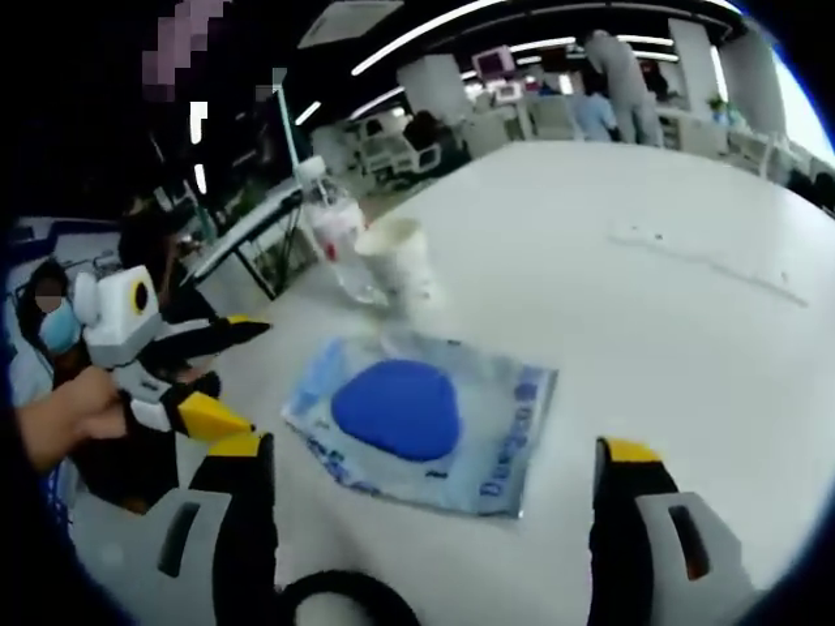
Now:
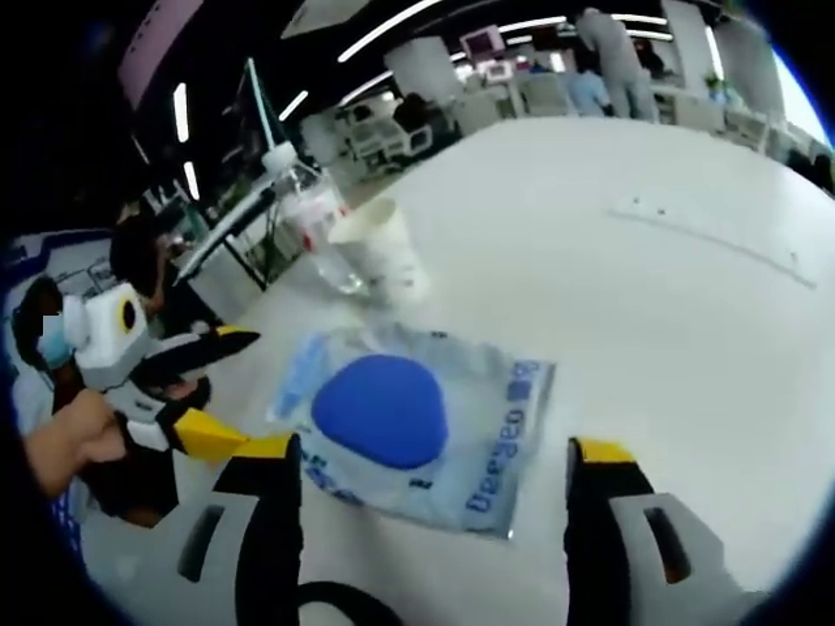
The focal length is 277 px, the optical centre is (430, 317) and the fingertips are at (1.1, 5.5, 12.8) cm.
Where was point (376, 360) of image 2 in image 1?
[394, 364]
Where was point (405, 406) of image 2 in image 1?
[420, 406]
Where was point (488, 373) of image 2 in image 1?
[497, 377]
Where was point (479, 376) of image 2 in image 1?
[489, 380]
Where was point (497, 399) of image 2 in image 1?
[507, 400]
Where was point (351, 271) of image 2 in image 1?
[371, 283]
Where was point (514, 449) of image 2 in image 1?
[523, 441]
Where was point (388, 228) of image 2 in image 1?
[410, 244]
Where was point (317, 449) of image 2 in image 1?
[335, 444]
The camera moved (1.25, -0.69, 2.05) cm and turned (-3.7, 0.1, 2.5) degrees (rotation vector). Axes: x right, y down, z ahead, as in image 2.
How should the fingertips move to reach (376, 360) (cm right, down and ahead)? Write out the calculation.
Same point in image 1: (394, 364)
Lens distortion: small
Without the rotation = (394, 364) rotated by (3.7, -0.1, -2.5) degrees = (396, 347)
Shift in x = 396 − 376 = 20 px
Pixels from centre = 396 − 430 = -34 px
Depth = (focal length × move right − pixels from centre × move ahead) / shift = (277 × 1.25 − (-34) × 2.05) / 20 = (346.25 − (-69.7)) / 20 = 415.95 / 20 = 20.8 cm
Right of the camera ≈ -4.2 cm
Down from the camera ≈ 3.3 cm
From the fingertips = (right, down, depth) − fingertips = (-4.2, 3.3, 20.8) − (1.1, 5.5, 12.8) = (-5.3, -2.2, 8.0) cm
Would closing now pinch that exact spot? no
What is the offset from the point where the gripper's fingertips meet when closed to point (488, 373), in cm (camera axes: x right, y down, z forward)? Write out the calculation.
Same point in image 1: (497, 377)
Lens distortion: too large to triangulate
Depth ≈ 16.2 cm
Right of the camera ≈ 3.5 cm
Down from the camera ≈ 3.4 cm
From the fingertips = (right, down, depth) − fingertips = (3.5, 3.4, 16.2) − (1.1, 5.5, 12.8) = (2.4, -2.1, 3.4) cm
Would closing now pinch that exact spot? no
